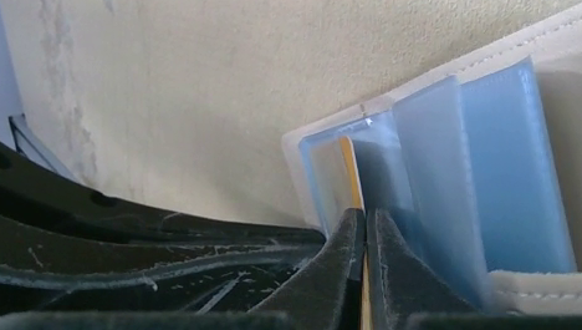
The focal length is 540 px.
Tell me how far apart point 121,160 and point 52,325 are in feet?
1.264

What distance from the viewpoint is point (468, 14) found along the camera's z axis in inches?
5.26

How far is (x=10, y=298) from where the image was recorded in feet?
0.508

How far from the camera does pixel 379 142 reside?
15.8 centimetres

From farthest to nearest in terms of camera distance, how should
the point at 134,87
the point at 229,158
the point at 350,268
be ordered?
the point at 134,87 > the point at 229,158 > the point at 350,268

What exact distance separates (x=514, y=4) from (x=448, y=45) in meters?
0.023

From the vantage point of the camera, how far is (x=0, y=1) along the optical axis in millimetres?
600

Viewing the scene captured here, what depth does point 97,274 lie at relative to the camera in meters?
0.162

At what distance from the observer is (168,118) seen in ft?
1.038

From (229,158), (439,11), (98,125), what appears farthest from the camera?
(98,125)

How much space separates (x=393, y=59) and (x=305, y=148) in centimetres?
5.3

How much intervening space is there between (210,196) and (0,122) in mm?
508

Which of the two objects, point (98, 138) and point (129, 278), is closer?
point (129, 278)

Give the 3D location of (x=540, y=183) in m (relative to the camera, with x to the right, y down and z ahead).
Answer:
(0.052, 0.004, 0.107)

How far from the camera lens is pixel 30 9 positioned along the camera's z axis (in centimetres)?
50.5

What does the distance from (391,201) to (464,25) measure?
0.172 feet

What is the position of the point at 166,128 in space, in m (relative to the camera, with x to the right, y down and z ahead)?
(-0.070, -0.021, 0.323)

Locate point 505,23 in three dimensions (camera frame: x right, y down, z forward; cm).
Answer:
(5.2, -3.5, 12.6)

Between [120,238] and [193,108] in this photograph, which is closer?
[120,238]

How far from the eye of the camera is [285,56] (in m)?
0.206

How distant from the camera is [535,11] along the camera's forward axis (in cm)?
11.8

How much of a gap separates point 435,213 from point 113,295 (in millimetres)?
97

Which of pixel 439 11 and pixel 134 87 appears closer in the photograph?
pixel 439 11
